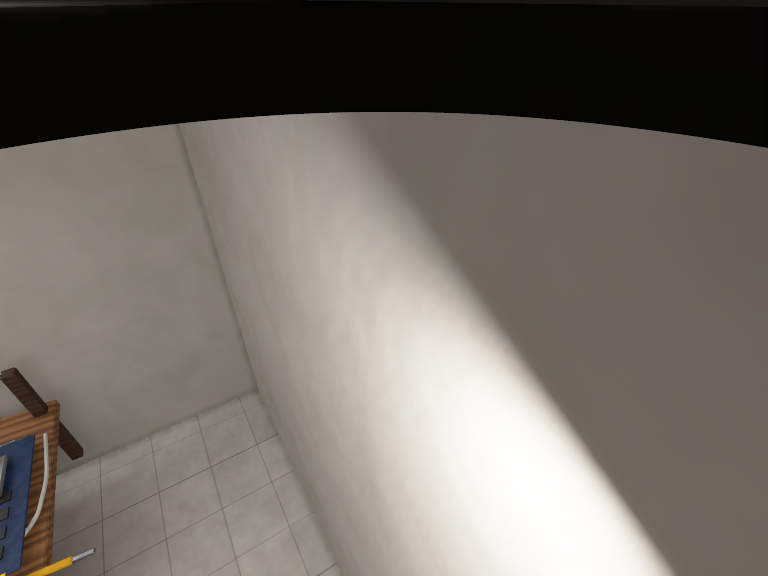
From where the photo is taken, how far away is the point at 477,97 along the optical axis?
0.068ft

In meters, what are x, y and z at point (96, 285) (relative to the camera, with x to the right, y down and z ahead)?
(-1.478, -0.013, 2.005)

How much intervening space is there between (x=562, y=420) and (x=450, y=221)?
0.172 meters

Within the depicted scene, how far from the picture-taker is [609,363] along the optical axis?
23.3 cm

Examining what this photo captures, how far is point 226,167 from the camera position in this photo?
1.127 meters

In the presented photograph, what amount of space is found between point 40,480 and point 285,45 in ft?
7.728

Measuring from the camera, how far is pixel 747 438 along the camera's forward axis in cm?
18.2

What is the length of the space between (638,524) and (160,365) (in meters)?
2.706

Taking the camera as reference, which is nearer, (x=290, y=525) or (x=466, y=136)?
(x=466, y=136)

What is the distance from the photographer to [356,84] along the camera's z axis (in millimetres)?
24

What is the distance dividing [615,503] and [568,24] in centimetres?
29.9

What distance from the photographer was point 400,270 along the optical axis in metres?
0.421

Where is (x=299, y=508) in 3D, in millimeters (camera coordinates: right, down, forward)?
(-496, 1293, 2288)

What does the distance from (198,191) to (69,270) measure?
0.718 metres

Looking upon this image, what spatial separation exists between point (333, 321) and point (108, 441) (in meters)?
2.654

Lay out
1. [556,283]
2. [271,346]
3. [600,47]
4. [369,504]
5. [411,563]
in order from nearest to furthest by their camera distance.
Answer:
[600,47]
[556,283]
[411,563]
[369,504]
[271,346]

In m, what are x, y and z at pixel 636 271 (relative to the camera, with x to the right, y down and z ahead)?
(0.130, -0.009, 0.202)

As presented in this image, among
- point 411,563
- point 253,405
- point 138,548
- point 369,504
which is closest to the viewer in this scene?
point 411,563

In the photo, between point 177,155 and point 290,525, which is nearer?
point 177,155

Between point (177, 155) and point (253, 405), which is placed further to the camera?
point (253, 405)

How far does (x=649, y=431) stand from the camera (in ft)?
0.737

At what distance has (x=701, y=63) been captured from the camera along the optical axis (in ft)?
0.103

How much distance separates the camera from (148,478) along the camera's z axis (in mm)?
2432
